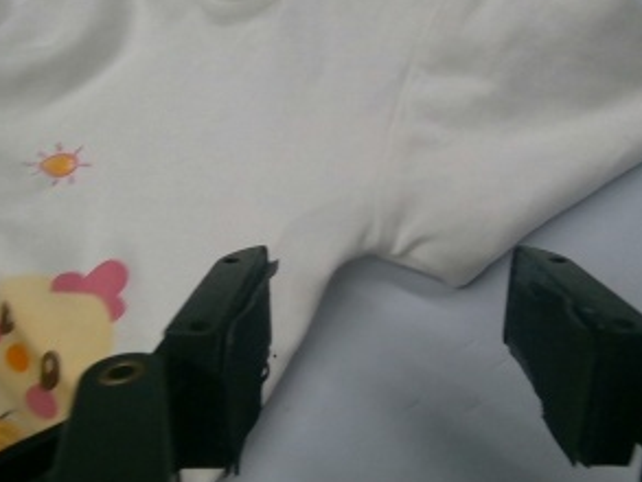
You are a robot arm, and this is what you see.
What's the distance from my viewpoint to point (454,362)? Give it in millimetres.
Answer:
133
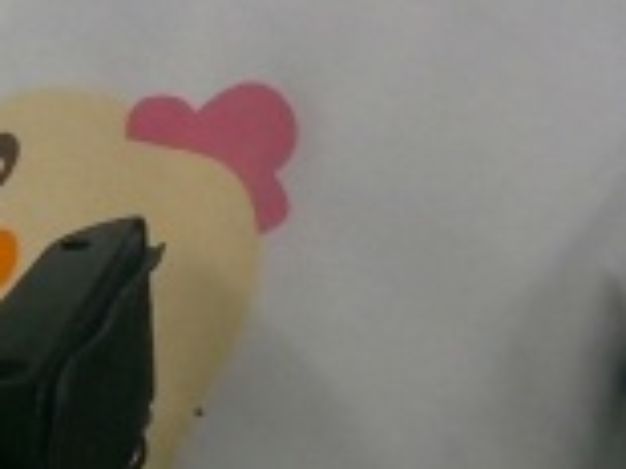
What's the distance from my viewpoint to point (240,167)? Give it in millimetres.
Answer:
128
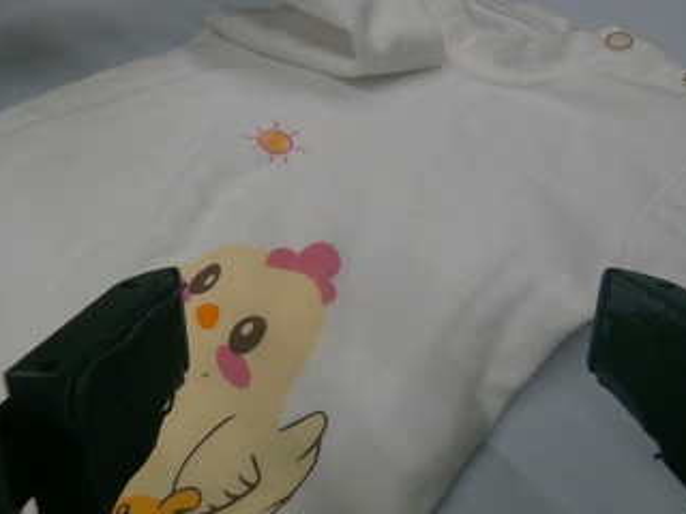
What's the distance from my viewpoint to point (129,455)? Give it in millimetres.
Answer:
73
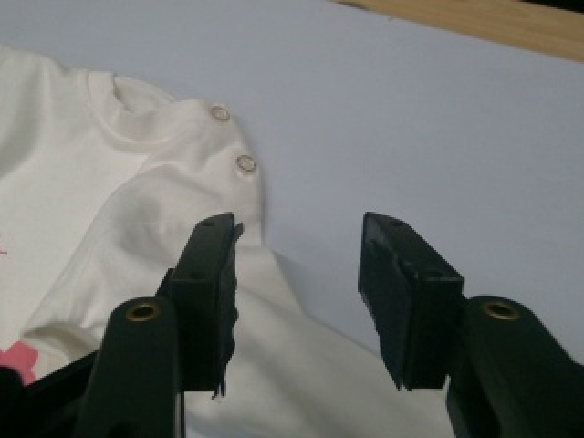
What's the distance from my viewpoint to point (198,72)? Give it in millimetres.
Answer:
294
